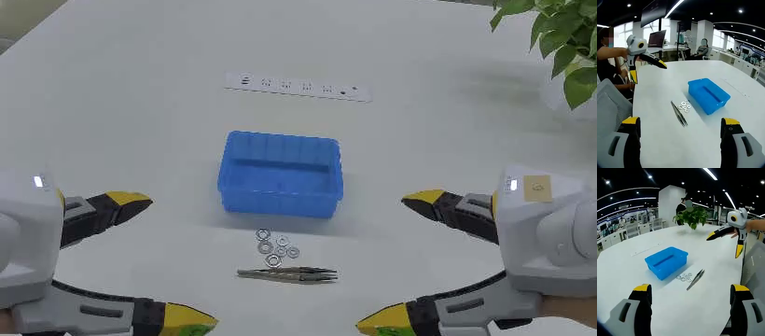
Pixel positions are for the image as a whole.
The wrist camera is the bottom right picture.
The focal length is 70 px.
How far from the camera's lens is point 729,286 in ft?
0.672

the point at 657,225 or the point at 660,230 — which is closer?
the point at 660,230

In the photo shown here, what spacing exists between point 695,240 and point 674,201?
3279 mm

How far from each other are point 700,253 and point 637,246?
1.712 feet

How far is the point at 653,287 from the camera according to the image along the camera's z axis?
0.231 metres

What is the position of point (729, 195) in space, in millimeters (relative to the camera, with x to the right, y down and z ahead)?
(2660, -3393, 2645)

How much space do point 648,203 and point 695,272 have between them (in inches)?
252.62

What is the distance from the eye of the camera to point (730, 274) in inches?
10.11

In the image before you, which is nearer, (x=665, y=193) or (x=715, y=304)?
(x=715, y=304)

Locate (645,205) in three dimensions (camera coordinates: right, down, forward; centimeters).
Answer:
(-297.5, -365.1, 463.3)

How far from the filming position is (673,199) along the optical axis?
282.9cm

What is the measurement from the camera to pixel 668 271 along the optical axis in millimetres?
275

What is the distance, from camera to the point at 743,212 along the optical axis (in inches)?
6.51

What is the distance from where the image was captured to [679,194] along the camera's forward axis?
2.902m

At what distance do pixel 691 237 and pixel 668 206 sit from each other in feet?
9.871

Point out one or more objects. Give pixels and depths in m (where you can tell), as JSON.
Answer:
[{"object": "container", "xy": [666, 262], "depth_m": 0.364}, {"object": "grey mesh chair", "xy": [759, 269]}]

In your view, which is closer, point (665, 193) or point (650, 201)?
point (665, 193)

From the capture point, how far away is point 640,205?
4240 mm
